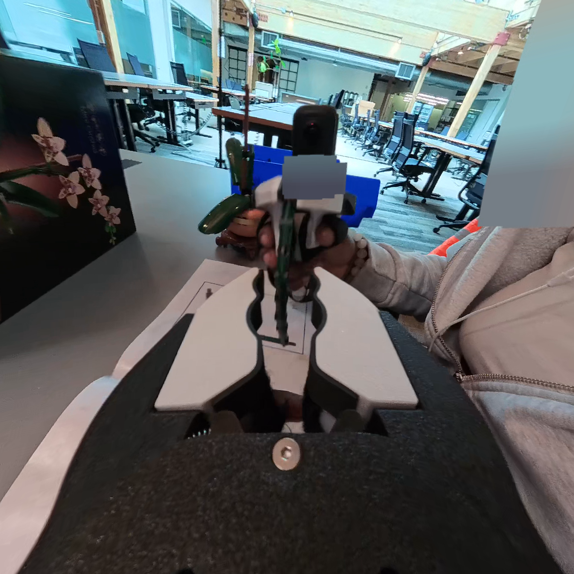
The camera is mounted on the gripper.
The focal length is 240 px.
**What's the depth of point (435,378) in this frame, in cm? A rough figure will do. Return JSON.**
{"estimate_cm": 7}

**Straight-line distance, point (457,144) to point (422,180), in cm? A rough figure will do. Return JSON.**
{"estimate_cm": 107}

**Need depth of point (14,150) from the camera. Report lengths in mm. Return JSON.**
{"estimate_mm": 197}

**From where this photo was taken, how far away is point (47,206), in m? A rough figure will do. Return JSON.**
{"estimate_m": 0.23}

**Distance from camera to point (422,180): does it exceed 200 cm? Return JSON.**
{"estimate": true}

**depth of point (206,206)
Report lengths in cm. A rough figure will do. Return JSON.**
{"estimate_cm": 50}

